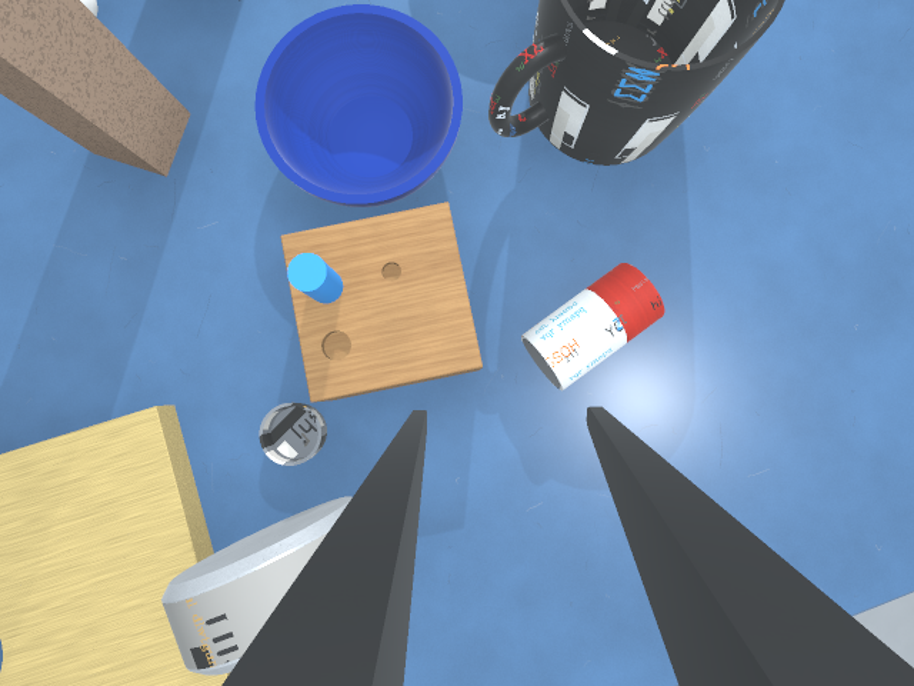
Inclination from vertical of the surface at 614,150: 4 deg
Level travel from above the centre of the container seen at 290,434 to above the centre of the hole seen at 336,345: 2 inches
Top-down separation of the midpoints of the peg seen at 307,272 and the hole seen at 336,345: 1 inch
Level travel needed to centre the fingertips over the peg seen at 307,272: 3 inches
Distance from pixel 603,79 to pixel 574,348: 4 inches
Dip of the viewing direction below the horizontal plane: 85 deg
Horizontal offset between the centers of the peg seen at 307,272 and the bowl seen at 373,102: 4 inches
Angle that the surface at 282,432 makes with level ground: 0 deg
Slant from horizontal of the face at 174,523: 0 deg
